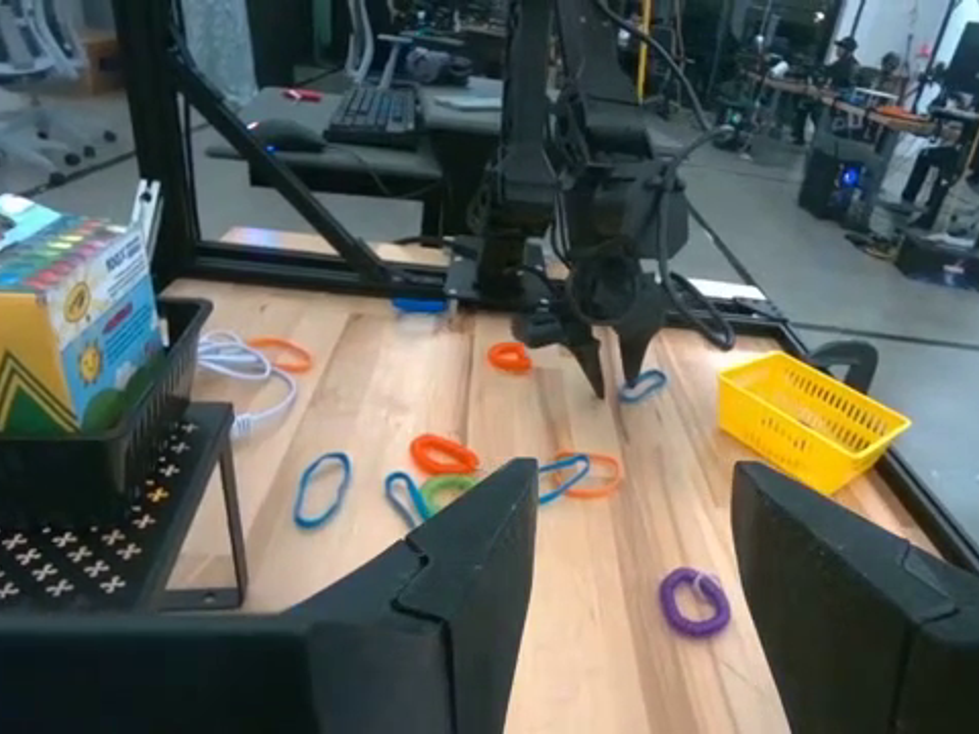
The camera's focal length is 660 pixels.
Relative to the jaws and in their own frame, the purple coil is 0.06 m right, 0.25 m down and 0.24 m forward.
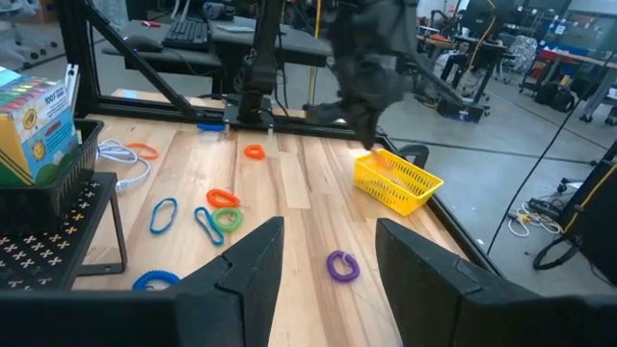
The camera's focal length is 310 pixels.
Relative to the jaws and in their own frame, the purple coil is 0.05 m right, 0.22 m down and 0.29 m forward.
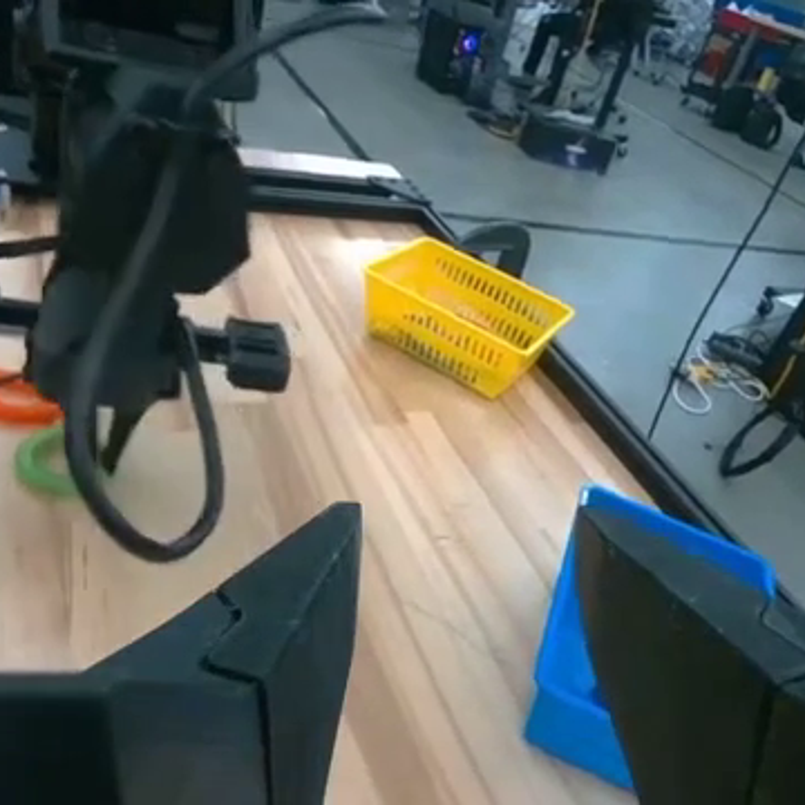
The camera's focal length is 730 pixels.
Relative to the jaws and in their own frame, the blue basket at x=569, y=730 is 0.06 m right, 0.19 m down and 0.15 m forward.
